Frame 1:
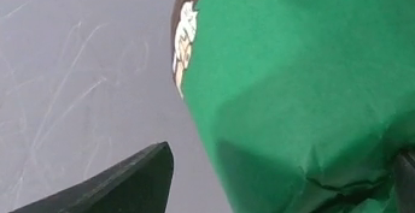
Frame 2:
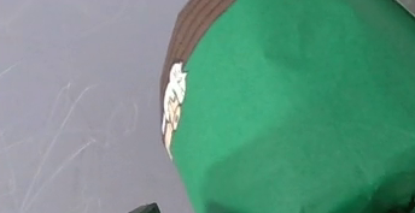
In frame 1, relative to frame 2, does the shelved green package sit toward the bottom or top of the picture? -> top
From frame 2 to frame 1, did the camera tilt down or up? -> down
